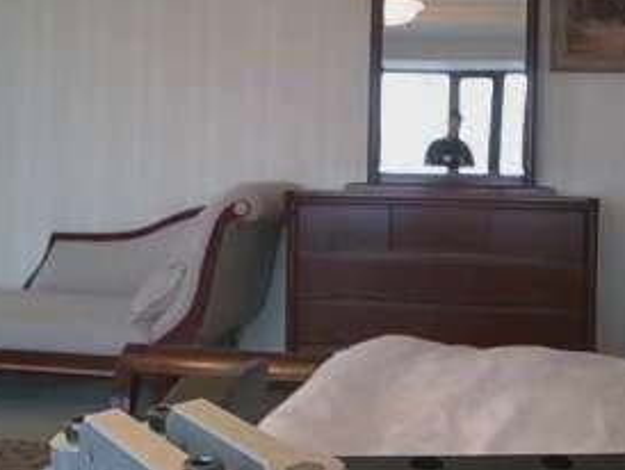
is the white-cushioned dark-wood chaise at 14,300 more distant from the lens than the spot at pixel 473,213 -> Yep.
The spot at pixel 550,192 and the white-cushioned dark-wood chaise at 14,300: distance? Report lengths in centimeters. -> The distance is about 213.8 centimeters.
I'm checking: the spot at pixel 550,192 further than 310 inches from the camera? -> Nope.
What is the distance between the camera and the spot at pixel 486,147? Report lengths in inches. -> Depth: 141.5 inches.
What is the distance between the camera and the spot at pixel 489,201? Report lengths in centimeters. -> The camera is 318.6 centimeters from the spot at pixel 489,201.
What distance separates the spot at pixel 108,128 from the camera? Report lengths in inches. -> 156.4 inches from the camera.
